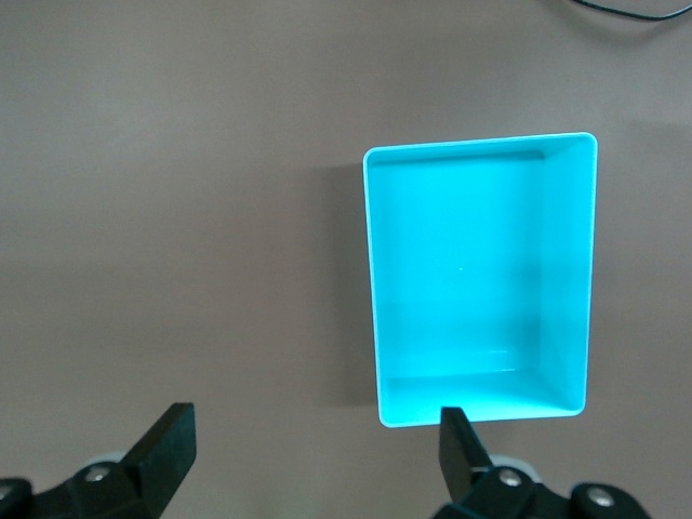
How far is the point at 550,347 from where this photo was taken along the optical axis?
1.804 feet

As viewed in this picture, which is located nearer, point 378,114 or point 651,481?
point 378,114

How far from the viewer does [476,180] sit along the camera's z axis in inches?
20.90

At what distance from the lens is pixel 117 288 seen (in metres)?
0.565

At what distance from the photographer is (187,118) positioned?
1.706 feet

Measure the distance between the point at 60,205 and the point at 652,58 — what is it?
0.765 m

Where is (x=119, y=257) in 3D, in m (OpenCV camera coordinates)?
(-0.307, -0.005, 0.557)

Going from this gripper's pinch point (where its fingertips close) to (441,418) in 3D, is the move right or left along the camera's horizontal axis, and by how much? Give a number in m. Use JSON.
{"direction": "right", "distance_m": 0.043}

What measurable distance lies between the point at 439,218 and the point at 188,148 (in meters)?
0.332

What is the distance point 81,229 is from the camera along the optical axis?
0.550m

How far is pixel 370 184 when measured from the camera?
53.3 centimetres

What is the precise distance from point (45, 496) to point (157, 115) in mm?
507

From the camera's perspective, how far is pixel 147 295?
0.567 m

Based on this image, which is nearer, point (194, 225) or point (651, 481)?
point (194, 225)

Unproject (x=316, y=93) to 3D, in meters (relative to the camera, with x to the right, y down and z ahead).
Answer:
(-0.040, -0.206, 0.512)

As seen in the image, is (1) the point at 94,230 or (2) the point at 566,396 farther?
(1) the point at 94,230

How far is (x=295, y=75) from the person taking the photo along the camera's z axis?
0.508 m

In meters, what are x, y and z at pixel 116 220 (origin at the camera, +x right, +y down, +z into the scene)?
(-0.305, -0.054, 0.546)

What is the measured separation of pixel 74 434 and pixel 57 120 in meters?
0.443

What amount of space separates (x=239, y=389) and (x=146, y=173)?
0.319 meters

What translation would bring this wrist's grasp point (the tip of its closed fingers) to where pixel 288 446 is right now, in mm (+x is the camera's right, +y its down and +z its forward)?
(-78, 211, 447)

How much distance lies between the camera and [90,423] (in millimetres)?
607

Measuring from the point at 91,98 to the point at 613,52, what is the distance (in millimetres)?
642

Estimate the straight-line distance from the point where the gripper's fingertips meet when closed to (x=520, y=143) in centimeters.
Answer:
39.9

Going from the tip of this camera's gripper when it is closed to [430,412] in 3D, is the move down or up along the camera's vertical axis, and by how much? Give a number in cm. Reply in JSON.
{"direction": "down", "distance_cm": 12.3}
